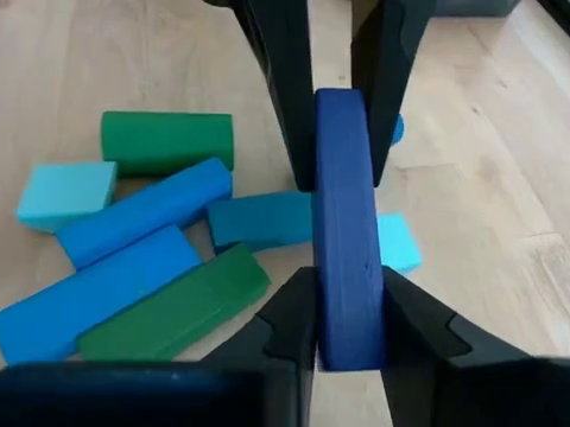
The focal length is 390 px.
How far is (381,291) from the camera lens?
0.285 ft

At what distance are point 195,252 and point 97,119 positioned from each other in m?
0.106

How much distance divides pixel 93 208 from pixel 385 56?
13.2 centimetres

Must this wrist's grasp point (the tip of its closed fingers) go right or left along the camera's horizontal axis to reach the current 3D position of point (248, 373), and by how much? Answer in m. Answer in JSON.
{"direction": "left", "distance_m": 0.020}

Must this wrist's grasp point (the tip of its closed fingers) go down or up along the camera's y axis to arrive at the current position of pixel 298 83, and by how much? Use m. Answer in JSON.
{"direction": "up", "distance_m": 0.055}

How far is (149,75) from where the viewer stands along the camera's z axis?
242mm

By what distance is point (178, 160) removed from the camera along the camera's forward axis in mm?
189

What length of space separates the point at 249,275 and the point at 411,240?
8.0cm

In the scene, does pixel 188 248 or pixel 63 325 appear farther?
pixel 188 248

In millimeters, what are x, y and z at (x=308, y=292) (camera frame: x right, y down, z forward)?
(5, 18, 85)

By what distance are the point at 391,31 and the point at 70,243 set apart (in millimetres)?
139

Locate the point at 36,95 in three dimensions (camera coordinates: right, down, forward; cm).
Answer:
(-13.7, -6.5, 22.0)

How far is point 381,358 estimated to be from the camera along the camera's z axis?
82 mm

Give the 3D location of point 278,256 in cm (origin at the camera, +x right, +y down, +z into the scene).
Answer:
(-0.3, 2.1, 18.9)

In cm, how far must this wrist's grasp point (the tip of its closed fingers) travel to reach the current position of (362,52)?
7.1

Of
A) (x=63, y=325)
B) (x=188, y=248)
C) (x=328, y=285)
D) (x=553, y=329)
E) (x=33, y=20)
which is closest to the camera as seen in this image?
(x=328, y=285)

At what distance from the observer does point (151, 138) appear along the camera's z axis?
18.3 cm

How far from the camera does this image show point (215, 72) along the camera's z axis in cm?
25.4

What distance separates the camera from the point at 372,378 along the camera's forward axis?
0.537 feet

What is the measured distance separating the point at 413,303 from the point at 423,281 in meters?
0.125

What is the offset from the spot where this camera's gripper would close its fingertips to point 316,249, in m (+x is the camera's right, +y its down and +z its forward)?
(-0.008, -0.009, 0.002)

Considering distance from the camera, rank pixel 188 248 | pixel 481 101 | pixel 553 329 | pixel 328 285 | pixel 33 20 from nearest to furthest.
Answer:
pixel 328 285, pixel 188 248, pixel 553 329, pixel 33 20, pixel 481 101

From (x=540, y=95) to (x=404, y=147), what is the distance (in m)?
0.156

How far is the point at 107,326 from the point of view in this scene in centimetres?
14.8

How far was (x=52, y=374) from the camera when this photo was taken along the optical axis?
0.119 ft

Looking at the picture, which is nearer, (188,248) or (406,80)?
(406,80)

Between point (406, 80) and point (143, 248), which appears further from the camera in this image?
point (143, 248)
